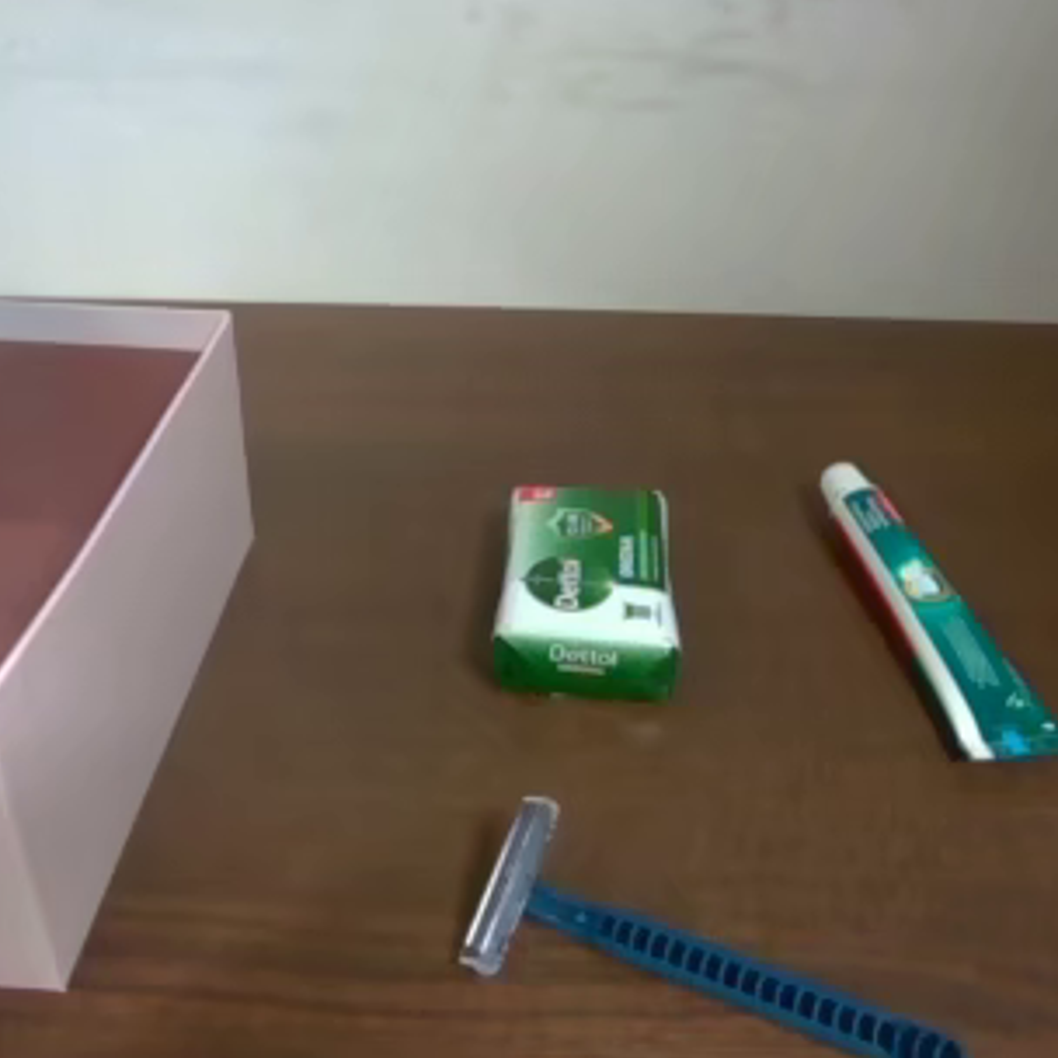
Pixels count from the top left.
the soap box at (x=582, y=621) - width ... 5.3 cm
